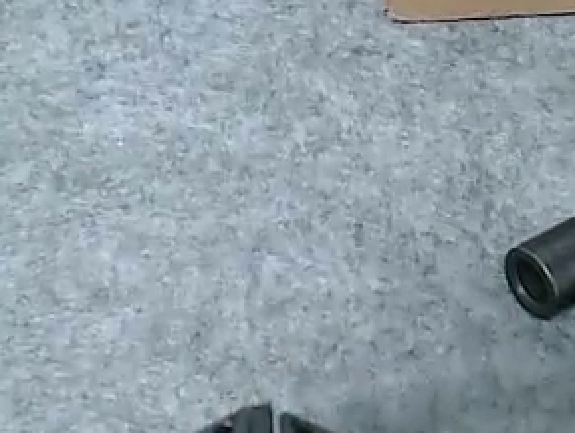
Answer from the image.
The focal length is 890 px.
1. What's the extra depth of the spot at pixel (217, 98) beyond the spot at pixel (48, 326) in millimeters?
Approximately 40 mm
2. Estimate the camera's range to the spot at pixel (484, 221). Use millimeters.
Approximately 222 mm
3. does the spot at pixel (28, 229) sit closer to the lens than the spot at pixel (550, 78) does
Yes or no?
Yes
